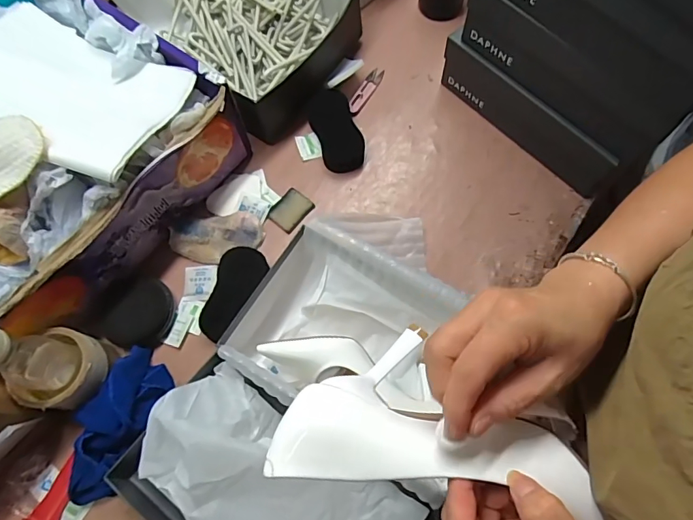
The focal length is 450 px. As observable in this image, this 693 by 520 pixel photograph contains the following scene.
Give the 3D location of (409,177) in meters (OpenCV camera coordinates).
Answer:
(0.097, -0.125, 0.681)

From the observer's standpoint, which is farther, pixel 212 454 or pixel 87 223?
pixel 87 223

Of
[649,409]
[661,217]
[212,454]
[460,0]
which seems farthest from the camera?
[460,0]

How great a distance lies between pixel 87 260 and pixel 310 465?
412 millimetres

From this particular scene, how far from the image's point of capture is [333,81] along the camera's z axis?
0.69 metres

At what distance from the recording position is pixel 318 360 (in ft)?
1.68

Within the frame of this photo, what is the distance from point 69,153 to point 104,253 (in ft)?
0.42

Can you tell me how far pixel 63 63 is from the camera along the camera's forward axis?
56.4 cm

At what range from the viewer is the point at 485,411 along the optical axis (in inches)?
9.71

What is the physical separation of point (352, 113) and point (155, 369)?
0.46 metres

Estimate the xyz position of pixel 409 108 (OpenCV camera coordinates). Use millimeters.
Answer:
(101, -242, 719)

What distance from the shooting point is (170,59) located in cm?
58.5

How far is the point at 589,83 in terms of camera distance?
514 mm

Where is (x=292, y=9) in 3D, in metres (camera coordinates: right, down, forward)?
(-0.086, -0.410, 0.748)

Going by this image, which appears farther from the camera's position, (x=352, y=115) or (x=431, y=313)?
(x=352, y=115)

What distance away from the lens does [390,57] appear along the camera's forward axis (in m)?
0.76

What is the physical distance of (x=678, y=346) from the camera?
0.23m

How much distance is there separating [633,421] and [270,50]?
66.0 cm

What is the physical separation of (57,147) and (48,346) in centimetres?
21.8

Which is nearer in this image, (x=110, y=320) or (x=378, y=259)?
(x=378, y=259)

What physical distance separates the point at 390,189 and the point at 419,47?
10.59 inches

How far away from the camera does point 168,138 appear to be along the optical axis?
1.853 feet

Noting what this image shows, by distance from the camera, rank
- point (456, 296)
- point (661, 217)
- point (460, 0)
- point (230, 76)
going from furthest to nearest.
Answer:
1. point (460, 0)
2. point (230, 76)
3. point (456, 296)
4. point (661, 217)
